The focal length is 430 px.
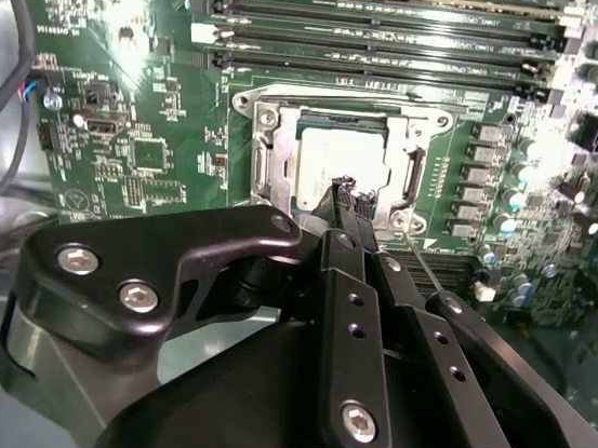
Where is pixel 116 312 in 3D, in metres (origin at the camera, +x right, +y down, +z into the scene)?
(-0.029, 0.014, 0.068)

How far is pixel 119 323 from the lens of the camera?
0.067 metres

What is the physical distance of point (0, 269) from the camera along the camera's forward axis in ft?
0.854

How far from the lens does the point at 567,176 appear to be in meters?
0.211

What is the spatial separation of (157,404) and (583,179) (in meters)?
0.227

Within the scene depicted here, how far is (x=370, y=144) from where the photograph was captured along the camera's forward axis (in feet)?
0.655

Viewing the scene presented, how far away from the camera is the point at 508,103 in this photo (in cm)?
19.6

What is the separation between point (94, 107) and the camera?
198 millimetres

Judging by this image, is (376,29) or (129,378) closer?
(129,378)

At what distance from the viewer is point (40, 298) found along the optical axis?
0.223ft

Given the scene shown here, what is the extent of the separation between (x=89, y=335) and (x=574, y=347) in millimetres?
263

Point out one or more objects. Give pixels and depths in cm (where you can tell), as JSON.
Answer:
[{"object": "green board", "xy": [161, 139], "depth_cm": 20.8}, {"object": "cover", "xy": [273, 163], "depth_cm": 20.6}, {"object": "chip", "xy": [329, 154], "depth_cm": 20.2}, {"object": "thin wire lever", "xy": [426, 267]}]

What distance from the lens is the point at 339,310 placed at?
88 mm

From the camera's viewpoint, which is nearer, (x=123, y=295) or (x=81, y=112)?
(x=123, y=295)

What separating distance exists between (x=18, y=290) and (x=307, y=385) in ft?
0.166

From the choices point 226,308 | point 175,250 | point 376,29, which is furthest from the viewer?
point 376,29

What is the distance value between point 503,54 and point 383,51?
0.172ft

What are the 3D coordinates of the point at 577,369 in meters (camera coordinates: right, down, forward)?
(0.145, 0.076, 0.215)
